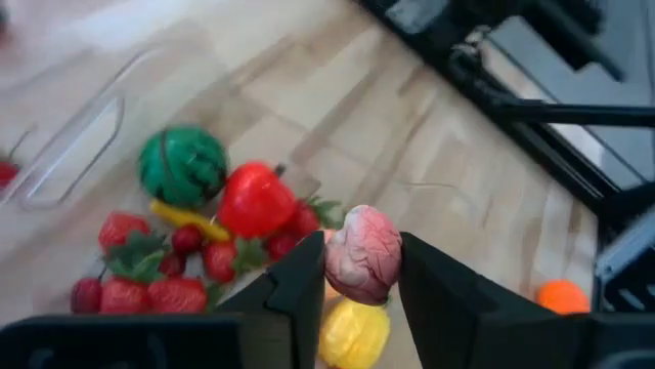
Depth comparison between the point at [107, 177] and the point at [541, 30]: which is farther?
The point at [541, 30], I'd say.
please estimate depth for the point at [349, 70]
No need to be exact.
I'd say 0.41 m.
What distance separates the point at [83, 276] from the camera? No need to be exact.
Around 0.22 m.
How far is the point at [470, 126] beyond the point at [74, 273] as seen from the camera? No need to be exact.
0.25 m behind.
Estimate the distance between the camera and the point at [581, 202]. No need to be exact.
It's roughly 0.50 m from the lens.
